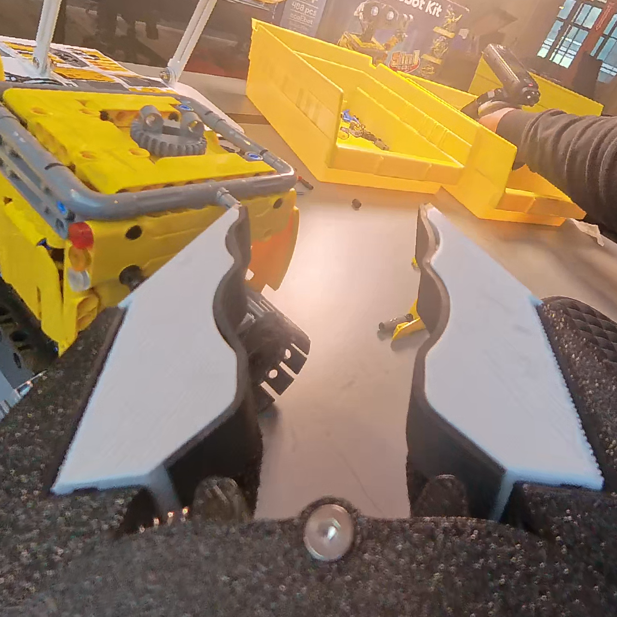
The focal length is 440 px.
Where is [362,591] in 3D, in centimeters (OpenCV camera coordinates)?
(0.6, 3.0, 5.1)

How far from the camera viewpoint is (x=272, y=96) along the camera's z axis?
0.551 m

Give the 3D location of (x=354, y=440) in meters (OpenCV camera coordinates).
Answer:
(0.026, 0.066, 0.238)

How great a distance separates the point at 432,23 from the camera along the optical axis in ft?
2.245

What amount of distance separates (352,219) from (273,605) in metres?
0.404

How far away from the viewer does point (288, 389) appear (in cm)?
25.0

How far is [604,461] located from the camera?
2.53 inches

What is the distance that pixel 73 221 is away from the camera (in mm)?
138

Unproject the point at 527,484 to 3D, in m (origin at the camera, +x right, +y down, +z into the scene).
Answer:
(0.031, 0.024, 0.063)

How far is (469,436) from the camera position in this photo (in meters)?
0.068

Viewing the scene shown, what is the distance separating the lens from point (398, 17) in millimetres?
664

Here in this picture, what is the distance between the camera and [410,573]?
0.052m

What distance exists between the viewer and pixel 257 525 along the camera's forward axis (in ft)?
0.187
